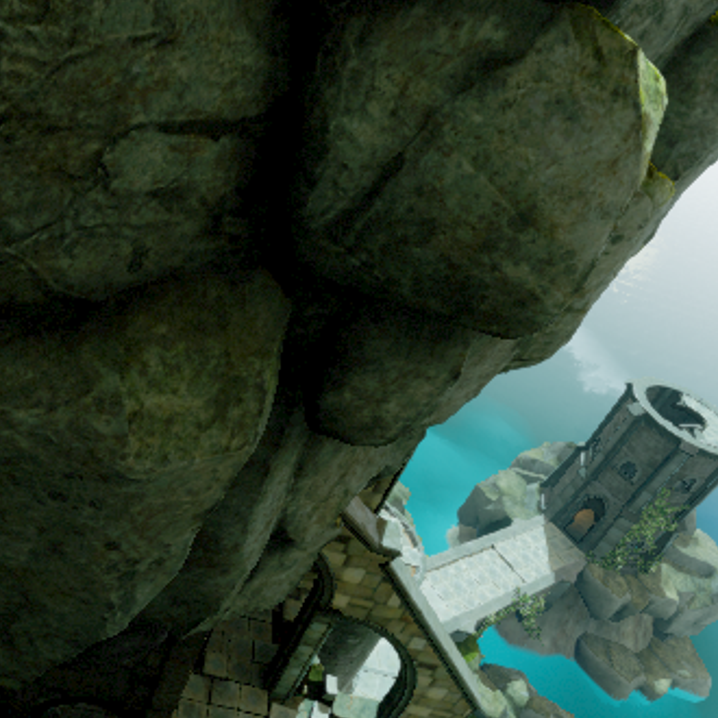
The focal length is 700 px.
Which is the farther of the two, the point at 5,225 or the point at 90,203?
the point at 90,203

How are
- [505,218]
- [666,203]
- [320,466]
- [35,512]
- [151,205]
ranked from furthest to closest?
1. [320,466]
2. [666,203]
3. [35,512]
4. [505,218]
5. [151,205]

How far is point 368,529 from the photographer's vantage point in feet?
56.3

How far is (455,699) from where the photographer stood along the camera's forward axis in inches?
841

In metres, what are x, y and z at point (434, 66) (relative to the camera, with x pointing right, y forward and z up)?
(0.36, 3.63, 1.48)

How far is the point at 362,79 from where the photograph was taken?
11.6 feet

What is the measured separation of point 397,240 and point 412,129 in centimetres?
65

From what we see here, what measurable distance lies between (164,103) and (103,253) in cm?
91

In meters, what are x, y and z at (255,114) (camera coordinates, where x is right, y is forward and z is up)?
(-0.57, 3.69, 1.30)

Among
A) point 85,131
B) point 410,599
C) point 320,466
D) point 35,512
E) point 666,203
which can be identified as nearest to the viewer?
point 85,131

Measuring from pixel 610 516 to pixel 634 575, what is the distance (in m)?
4.79

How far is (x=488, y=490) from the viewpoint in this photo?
165 feet

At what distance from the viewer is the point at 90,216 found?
11.4ft

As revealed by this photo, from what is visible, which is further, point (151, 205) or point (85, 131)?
point (151, 205)

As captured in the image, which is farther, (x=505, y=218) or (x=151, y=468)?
(x=151, y=468)

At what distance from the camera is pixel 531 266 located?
4213mm

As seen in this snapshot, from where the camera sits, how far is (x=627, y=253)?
6925 mm

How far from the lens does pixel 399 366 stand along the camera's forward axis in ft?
17.4

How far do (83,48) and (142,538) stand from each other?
3732 millimetres

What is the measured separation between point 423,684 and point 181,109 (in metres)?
20.8

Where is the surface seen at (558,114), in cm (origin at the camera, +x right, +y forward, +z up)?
(102, 385, 129)

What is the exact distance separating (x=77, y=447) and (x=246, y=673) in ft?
63.7

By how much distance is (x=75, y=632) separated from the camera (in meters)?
6.13
